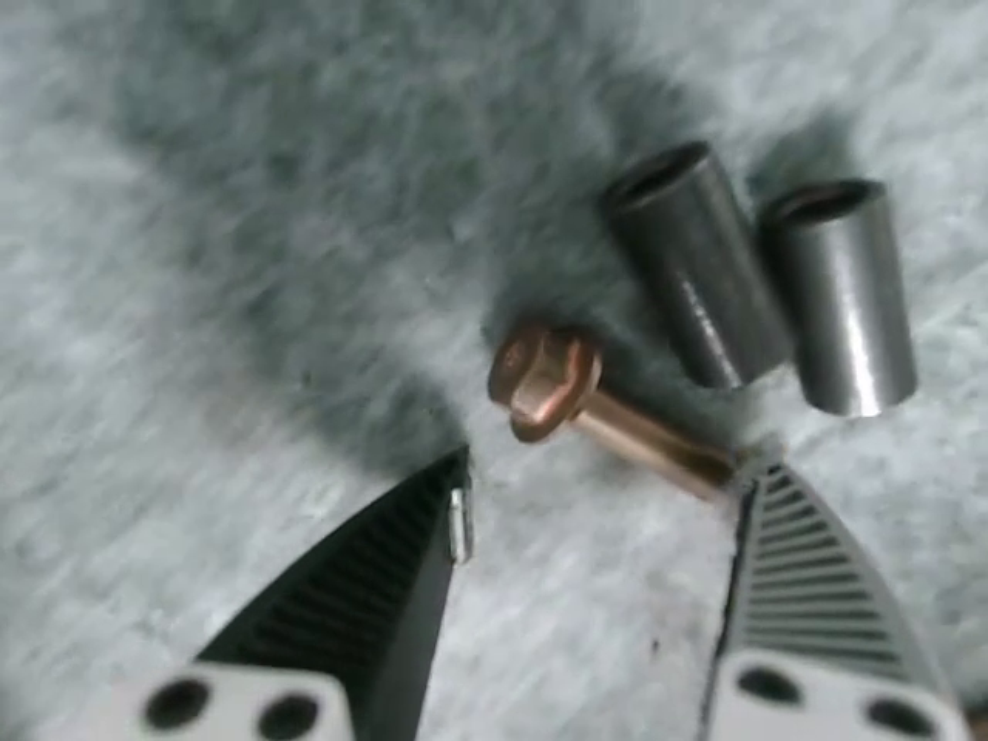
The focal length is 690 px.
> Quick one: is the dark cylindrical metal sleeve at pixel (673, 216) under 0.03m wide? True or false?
true
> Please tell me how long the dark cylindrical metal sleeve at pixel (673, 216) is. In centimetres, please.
My estimate is 3.8cm.
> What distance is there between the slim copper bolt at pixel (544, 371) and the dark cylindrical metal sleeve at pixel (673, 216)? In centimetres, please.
Looks like 3.0cm.
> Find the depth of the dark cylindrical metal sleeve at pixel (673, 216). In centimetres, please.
Close to 10.0cm.
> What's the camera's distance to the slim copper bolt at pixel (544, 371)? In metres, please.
It's roughly 0.108m from the lens.
